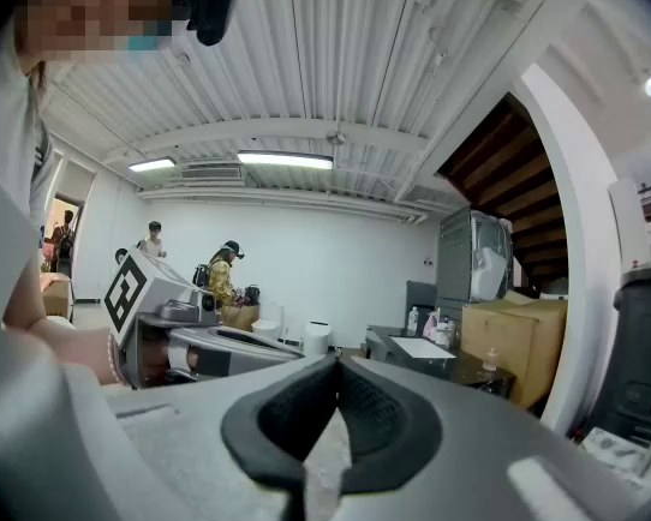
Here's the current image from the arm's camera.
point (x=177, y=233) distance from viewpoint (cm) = 330
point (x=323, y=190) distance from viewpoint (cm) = 328
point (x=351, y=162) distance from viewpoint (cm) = 244
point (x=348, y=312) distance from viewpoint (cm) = 300
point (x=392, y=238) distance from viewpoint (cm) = 321
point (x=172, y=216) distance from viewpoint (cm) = 338
